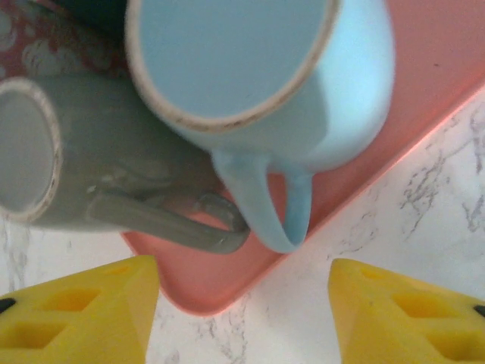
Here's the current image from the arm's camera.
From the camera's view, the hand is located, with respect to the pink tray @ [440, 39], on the left.
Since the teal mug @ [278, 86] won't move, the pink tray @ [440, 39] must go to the left in the image to meet it.
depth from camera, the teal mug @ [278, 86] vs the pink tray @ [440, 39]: closer
